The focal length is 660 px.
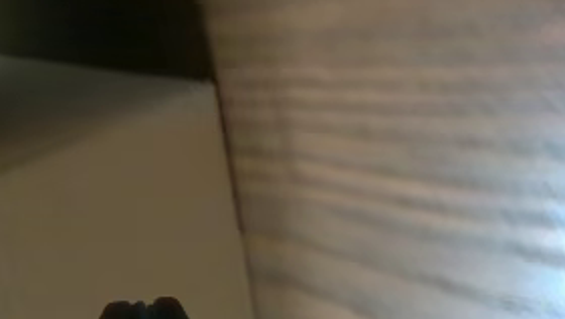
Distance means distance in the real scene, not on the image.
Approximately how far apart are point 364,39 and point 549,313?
0.06 m

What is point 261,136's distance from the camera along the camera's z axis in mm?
170

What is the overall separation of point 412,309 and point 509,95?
0.06 metres

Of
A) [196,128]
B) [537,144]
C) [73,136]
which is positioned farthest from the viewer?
[196,128]

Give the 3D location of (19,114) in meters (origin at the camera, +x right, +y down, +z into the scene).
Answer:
(-0.068, -0.011, 0.160)

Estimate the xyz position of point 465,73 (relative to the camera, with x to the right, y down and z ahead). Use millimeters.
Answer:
(32, -16, 126)

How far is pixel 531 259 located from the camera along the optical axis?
132 millimetres

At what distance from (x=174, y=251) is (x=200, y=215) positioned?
0.040ft

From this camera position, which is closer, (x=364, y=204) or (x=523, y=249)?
(x=523, y=249)

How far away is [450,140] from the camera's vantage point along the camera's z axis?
134 millimetres

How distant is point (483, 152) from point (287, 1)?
0.05 metres

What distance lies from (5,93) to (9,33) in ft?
0.25

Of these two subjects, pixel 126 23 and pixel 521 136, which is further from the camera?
pixel 126 23

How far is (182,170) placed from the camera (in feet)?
0.56

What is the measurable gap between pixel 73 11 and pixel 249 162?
3.37 inches

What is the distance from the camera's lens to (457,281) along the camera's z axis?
0.15 meters

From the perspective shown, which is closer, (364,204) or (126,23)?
(364,204)

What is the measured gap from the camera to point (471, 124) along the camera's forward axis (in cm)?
13.0

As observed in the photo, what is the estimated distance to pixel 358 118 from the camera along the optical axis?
5.78 inches

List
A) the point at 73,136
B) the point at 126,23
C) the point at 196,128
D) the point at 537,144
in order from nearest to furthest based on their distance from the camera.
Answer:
the point at 537,144 → the point at 73,136 → the point at 196,128 → the point at 126,23

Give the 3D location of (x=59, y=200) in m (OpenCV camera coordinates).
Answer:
(-0.050, 0.010, 0.143)

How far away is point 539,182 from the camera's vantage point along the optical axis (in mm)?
125

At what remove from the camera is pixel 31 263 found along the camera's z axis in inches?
5.52
